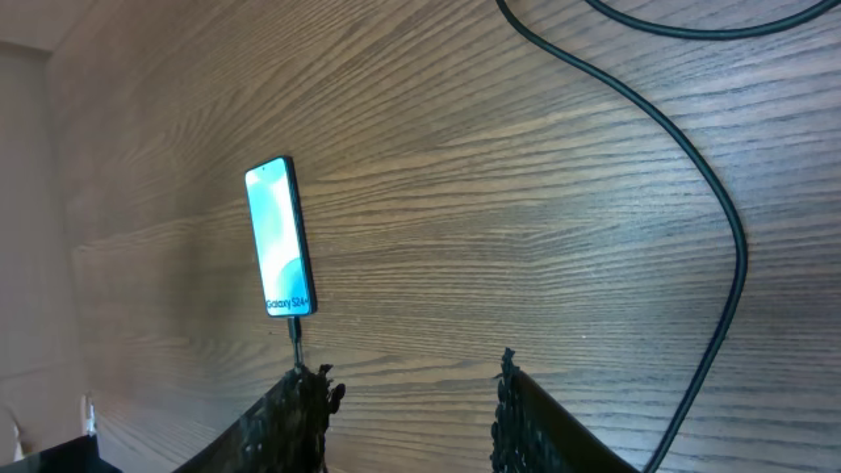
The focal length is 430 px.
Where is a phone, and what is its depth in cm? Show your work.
Position in the image: (270, 178)
Opposite edges: (267, 161), (293, 315)
Apparent span = sqrt((293 - 267)^2 + (315 - 161)^2) = 156 px
Physical span: about 15.8 cm
Depth = focal length * physical span / apparent span = 430 * 15.8 / 156 = 43.6 cm
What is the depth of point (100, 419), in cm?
83.9
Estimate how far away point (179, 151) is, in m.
0.555
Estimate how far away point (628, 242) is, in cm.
24.9
